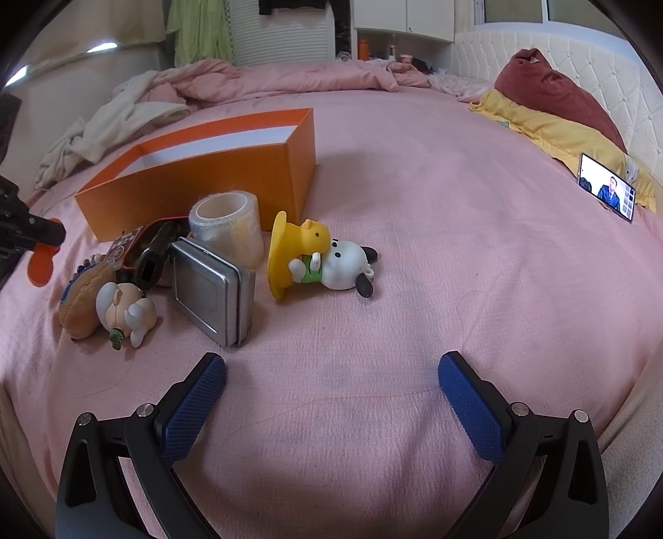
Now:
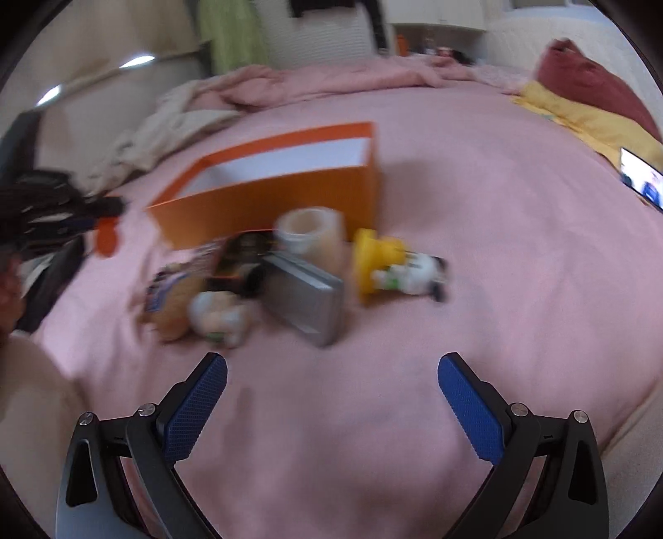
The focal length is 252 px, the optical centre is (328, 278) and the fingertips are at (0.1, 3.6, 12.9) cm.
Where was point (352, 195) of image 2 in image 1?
[275, 177]
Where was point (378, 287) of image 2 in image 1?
[297, 279]
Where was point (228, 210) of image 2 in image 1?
[150, 196]
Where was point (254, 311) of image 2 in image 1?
[159, 306]
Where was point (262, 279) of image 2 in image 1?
[162, 267]
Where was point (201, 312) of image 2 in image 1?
[105, 306]
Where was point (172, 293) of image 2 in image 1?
[77, 284]
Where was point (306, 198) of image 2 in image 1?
[227, 181]
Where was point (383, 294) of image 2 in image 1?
[302, 288]
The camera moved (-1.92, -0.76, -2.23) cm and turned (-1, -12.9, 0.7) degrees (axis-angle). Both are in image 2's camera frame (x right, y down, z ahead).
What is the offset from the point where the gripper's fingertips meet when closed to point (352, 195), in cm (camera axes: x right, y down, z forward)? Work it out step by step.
In image 1: (275, 177)
Lens distortion: too large to triangulate
Depth: about 18.9 cm
Right of the camera: about 1.8 cm
Down from the camera: about -6.5 cm
From the fingertips = (right, down, depth) - fingertips = (1.8, -6.5, 18.9) - (0.1, 3.6, 12.9) = (1.7, -10.1, 6.0) cm
If I closed now, would that point be between the fingertips? no
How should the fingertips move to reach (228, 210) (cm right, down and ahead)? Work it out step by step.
In image 1: (150, 196)
Lens distortion: too large to triangulate
Depth: about 21.5 cm
Right of the camera: about -9.4 cm
Down from the camera: about -6.4 cm
From the fingertips = (right, down, depth) - fingertips = (-9.4, -6.4, 21.5) - (0.1, 3.6, 12.9) = (-9.5, -10.0, 8.6) cm
If I closed now, would that point be between the fingertips? no
